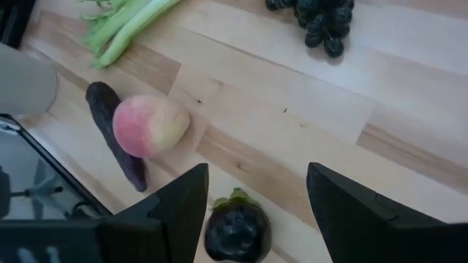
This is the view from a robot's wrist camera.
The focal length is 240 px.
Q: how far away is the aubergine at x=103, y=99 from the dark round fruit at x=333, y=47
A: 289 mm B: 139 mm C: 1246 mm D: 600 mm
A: A
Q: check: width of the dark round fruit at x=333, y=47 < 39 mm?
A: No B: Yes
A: B
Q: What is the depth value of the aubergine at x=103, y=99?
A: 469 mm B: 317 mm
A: B
